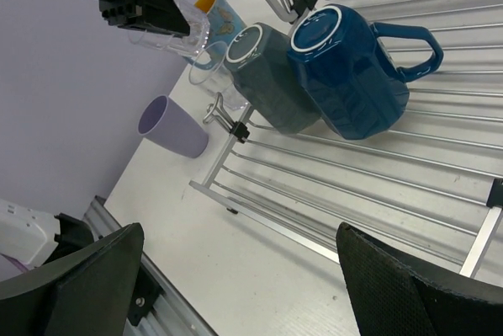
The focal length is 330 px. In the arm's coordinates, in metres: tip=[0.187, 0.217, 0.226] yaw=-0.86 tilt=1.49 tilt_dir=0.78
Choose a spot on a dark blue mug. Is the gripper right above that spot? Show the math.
Dark blue mug: pixel (341, 63)
Going straight down, the gripper lands at: (397, 308)
Offset right in the image ~ 0.042 m, ignoring height (the point only appears left of the landing spot because of the viewpoint)
Offset up in the image ~ 0.153 m
Image right, in the arm's axes = (cos(yaw), sin(yaw)) = (cos(-0.86), sin(-0.86)) = (0.652, -0.758)
Image up, in the arm's axes = (-sin(yaw), cos(yaw)) = (0.758, 0.652)
Move = offset right * image right + offset up * image up = 0.042 * (0.652, -0.758) + 0.153 * (0.758, 0.652) = (0.143, 0.068) m
Goal = tip + move = (0.187, 0.217) + (0.143, 0.068) = (0.330, 0.285) m
Length of the move = sqrt(0.143**2 + 0.068**2) = 0.158 m
Lined up (within 0.02 m)? 0.158 >= 0.02, so no
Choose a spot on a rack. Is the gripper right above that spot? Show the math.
Rack: pixel (414, 184)
Going straight down, the gripper lands at: (397, 308)
Offset right in the image ~ 0.045 m
Offset up in the image ~ 0.109 m
Image right, in the arm's axes = (cos(yaw), sin(yaw)) = (cos(-0.86), sin(-0.86)) = (0.652, -0.758)
Image up, in the arm's axes = (-sin(yaw), cos(yaw)) = (0.758, 0.652)
Move = offset right * image right + offset up * image up = 0.045 * (0.652, -0.758) + 0.109 * (0.758, 0.652) = (0.112, 0.037) m
Goal = tip + move = (0.187, 0.217) + (0.112, 0.037) = (0.299, 0.254) m
Length of the move = sqrt(0.112**2 + 0.037**2) = 0.118 m
Lined up (within 0.02 m)? 0.118 >= 0.02, so no
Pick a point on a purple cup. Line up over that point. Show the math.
Purple cup: pixel (165, 124)
Going straight down, the gripper lands at: (397, 308)
Offset right in the image ~ -0.245 m
Offset up in the image ~ 0.293 m
Image right, in the arm's axes = (cos(yaw), sin(yaw)) = (cos(-0.86), sin(-0.86)) = (0.652, -0.758)
Image up, in the arm's axes = (-sin(yaw), cos(yaw)) = (0.758, 0.652)
Move = offset right * image right + offset up * image up = -0.245 * (0.652, -0.758) + 0.293 * (0.758, 0.652) = (0.062, 0.377) m
Goal = tip + move = (0.187, 0.217) + (0.062, 0.377) = (0.249, 0.594) m
Length of the move = sqrt(0.062**2 + 0.377**2) = 0.382 m
Already lined up (within 0.02 m)? 0.382 >= 0.02, so no
